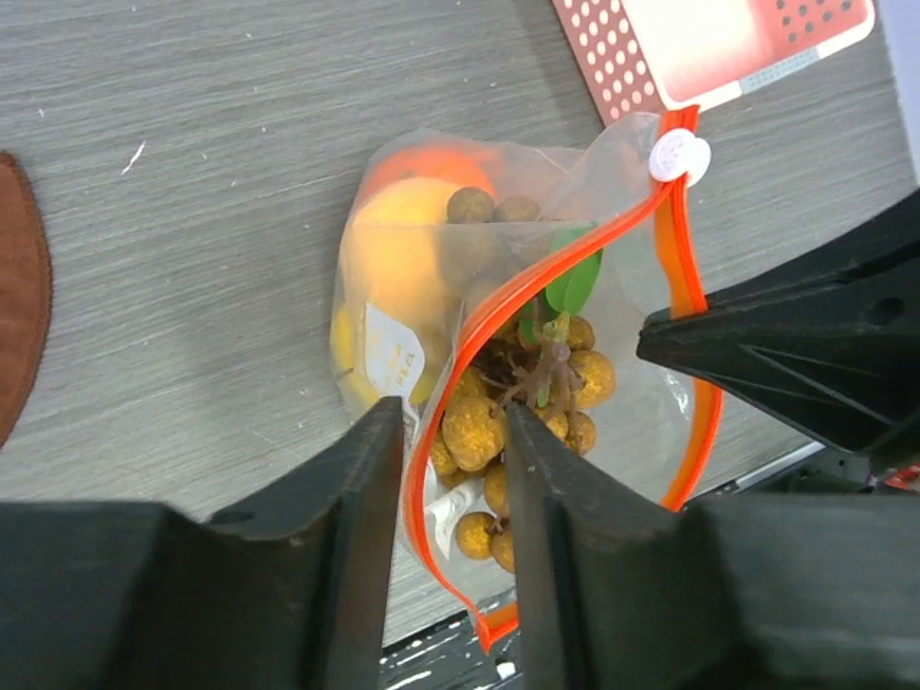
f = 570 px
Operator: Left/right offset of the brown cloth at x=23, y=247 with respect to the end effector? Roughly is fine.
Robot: Roughly 263 mm left.
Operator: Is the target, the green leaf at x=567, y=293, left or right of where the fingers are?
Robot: The green leaf at x=567, y=293? right.
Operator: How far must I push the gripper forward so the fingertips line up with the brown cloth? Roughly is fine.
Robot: About 178 mm.
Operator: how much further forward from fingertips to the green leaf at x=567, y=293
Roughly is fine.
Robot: The green leaf at x=567, y=293 is 69 mm ahead.
